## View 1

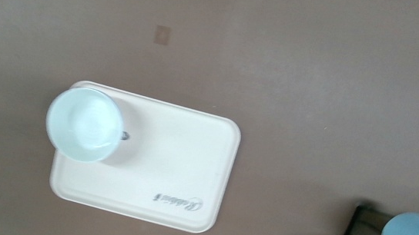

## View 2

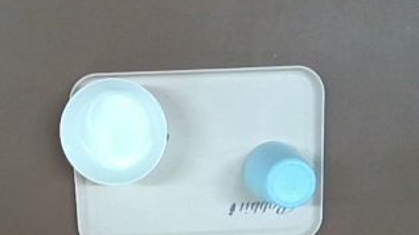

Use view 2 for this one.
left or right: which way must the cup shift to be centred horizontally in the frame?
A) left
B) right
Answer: A
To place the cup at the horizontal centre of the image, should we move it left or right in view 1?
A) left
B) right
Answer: B
